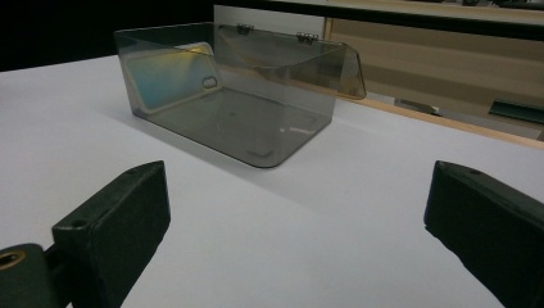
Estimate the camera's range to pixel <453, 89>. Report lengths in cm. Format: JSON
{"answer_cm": 124.1}
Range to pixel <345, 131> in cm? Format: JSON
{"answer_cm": 35.1}
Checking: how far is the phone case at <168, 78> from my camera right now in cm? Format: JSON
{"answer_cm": 28.6}
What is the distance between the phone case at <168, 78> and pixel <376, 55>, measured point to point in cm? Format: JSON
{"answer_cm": 130.6}
